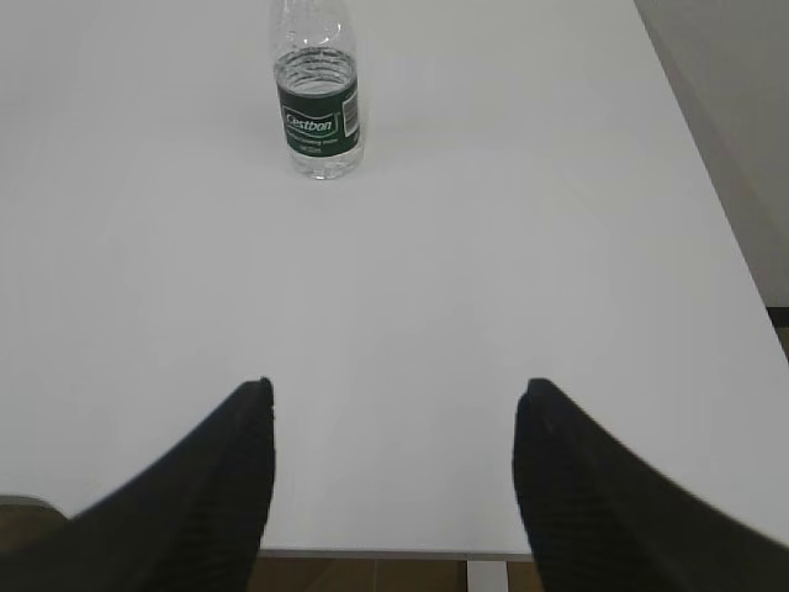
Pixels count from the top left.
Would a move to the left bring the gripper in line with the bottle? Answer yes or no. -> Yes
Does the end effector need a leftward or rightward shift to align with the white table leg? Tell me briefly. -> Right!
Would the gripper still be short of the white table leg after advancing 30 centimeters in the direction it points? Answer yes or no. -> No
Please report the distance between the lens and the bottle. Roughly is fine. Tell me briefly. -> About 40 centimeters.
